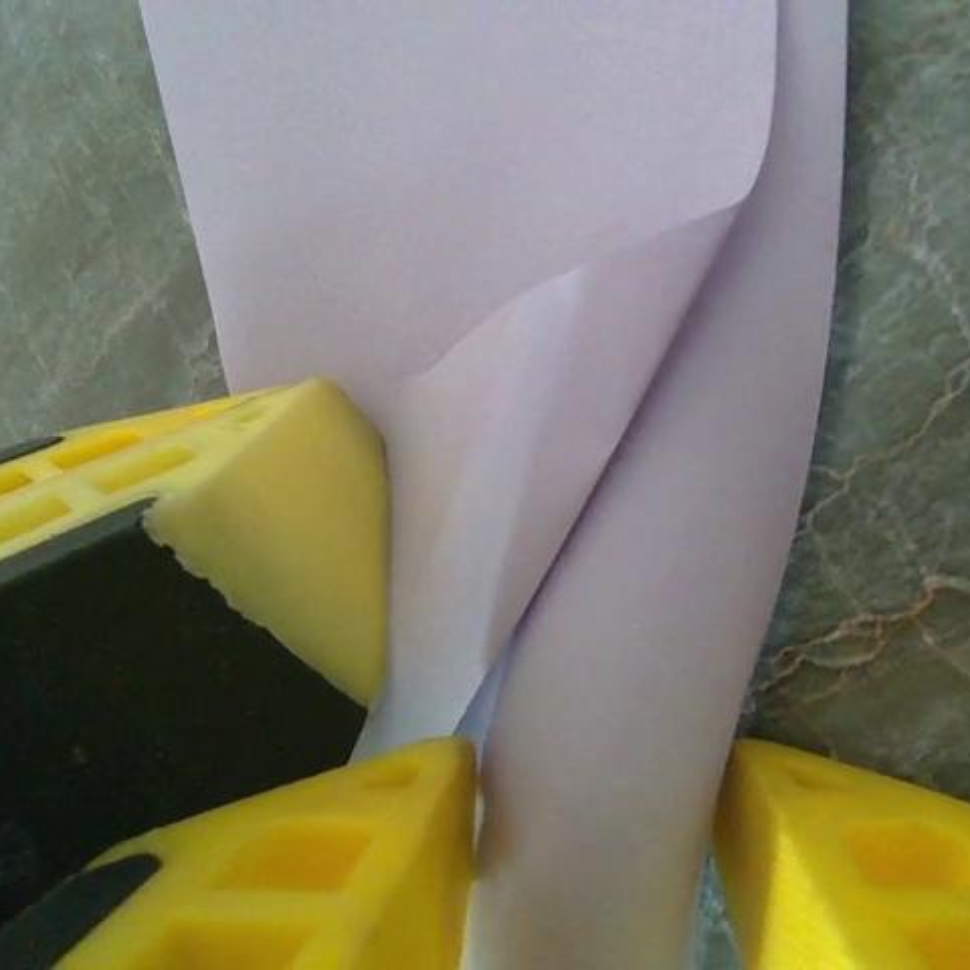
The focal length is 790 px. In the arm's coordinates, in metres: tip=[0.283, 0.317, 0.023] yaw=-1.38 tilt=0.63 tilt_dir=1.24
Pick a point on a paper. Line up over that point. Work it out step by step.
Paper: pixel (536, 221)
Going straight down, the gripper lands at: (607, 775)
Error right in the picture ≈ -0.013 m
Error up in the picture ≈ 0.065 m
Picture right, in the arm's axes = (cos(yaw), sin(yaw)) = (cos(-1.38), sin(-1.38)) = (0.190, -0.982)
Picture up, in the arm's axes = (-sin(yaw), cos(yaw)) = (0.982, 0.190)
Move = error right × picture right + error up × picture up = -0.013 × (0.190, -0.982) + 0.065 × (0.982, 0.190) = (0.061, 0.025) m
Target = tip + move = (0.283, 0.317) + (0.061, 0.025) = (0.344, 0.342) m
Distance to move = √(0.061² + 0.025²) = 0.066 m
Lined up before moving (within 0.02 m)? 0.066 ≥ 0.02, so no
